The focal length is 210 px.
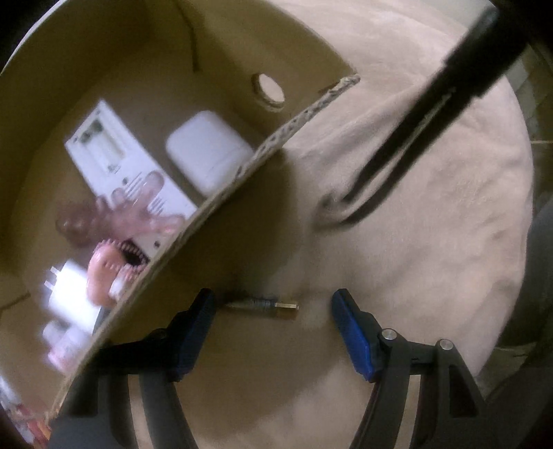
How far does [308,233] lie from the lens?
0.114 m

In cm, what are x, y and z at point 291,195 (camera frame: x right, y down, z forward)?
(0.9, -2.3, 11.9)

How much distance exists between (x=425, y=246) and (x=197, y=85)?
0.590ft

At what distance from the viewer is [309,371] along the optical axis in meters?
0.099

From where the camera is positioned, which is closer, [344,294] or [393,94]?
[344,294]

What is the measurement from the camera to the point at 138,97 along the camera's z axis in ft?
0.356

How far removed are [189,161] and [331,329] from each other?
0.124m

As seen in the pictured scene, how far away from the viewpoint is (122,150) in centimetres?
10.5

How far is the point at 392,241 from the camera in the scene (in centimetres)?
10.8

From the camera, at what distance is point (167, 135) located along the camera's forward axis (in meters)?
0.114

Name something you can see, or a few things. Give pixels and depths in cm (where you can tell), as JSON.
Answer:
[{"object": "cardboard box", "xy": [262, 152]}, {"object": "small metal stick", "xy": [266, 307], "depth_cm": 10.9}, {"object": "tan bedspread", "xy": [396, 241], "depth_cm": 10.8}]

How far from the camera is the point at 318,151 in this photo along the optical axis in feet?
0.402

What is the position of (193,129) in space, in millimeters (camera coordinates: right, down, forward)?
(-51, -66, 114)

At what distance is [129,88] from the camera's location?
0.346 feet

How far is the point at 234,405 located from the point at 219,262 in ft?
0.293

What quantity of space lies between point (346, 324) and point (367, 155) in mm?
99
